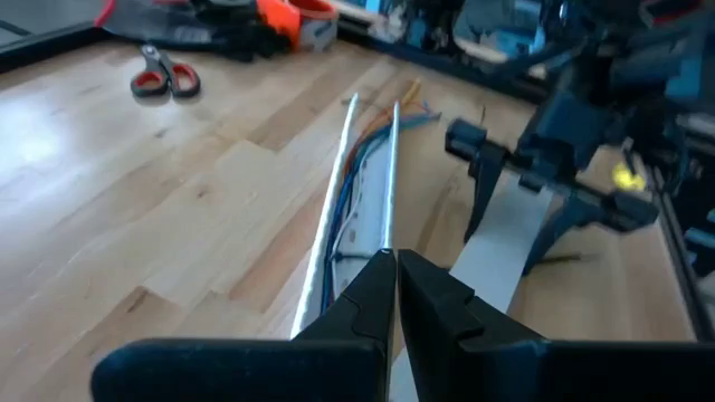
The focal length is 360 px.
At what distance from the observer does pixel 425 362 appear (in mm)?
78

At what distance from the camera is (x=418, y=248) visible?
0.326m

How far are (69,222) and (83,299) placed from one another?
0.077m

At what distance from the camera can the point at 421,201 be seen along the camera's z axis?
372 millimetres

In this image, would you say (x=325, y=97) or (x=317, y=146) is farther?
(x=325, y=97)

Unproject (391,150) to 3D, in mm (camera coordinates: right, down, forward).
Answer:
(36, -63, 422)

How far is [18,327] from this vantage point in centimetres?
22.5

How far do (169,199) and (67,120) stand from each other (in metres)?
0.164

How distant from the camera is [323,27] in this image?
22.13 inches

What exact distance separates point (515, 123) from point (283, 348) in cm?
56.3

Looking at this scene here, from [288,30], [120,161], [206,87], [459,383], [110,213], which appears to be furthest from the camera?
[288,30]

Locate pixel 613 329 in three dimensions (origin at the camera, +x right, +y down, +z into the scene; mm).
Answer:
(213, 105, 300)

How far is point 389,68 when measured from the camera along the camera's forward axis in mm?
584

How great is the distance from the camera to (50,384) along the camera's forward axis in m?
0.207

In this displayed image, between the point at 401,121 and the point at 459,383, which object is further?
the point at 401,121

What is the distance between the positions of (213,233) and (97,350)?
0.110m

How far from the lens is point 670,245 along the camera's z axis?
0.395 metres
